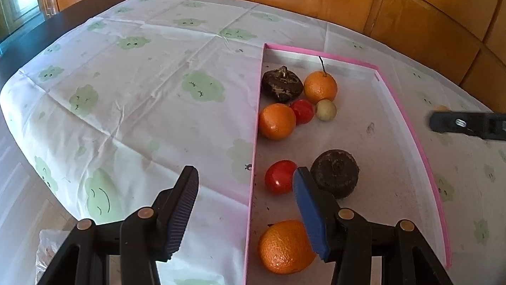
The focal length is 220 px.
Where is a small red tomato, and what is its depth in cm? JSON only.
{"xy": [302, 111], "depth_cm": 21.3}
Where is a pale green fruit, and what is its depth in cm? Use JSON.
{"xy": [326, 110], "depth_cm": 22.0}
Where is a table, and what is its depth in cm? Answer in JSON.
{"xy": [133, 86], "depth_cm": 24.9}
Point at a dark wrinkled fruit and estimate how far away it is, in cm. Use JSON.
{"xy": [282, 84], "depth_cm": 23.5}
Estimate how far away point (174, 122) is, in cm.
21.5
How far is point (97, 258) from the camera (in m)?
0.051
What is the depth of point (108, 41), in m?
0.335
